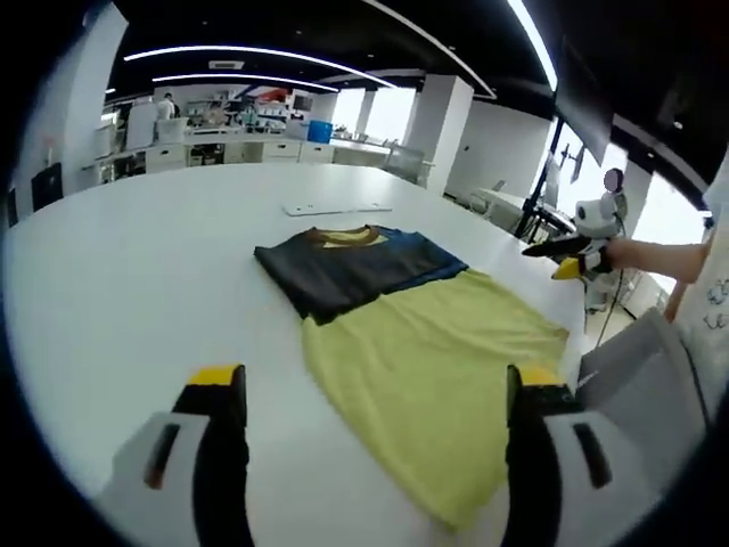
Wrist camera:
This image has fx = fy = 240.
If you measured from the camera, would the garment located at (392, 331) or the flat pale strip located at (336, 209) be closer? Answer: the garment
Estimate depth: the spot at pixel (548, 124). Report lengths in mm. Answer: 3254 mm
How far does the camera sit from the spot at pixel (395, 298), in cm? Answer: 31 cm
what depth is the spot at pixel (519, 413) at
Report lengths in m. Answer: 0.07 m
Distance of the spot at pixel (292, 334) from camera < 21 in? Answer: yes
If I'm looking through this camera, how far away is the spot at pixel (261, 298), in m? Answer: 0.25 m
